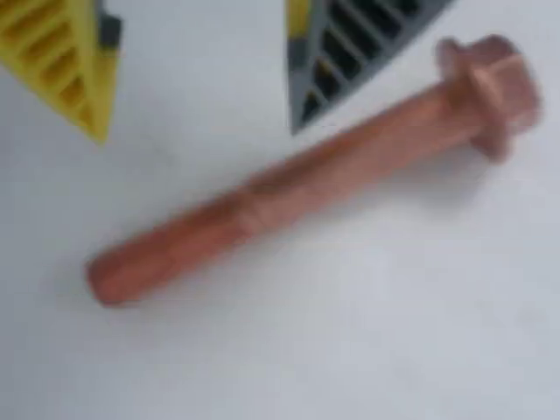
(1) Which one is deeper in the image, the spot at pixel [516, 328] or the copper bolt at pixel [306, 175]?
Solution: spot at pixel [516, 328]
